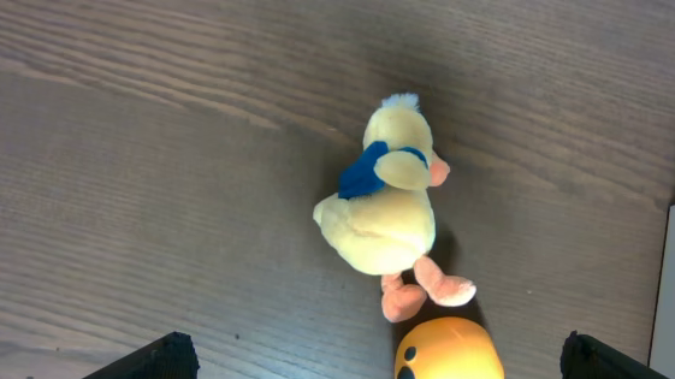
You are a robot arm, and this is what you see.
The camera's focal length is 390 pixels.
### To slide the yellow toy at pixel 450,374 away from the centre of the photo, which side of it should I push, right or left?
Left.

### Which half of the photo, left or right, would you crop off to keep the yellow toy at pixel 450,374?
Left.

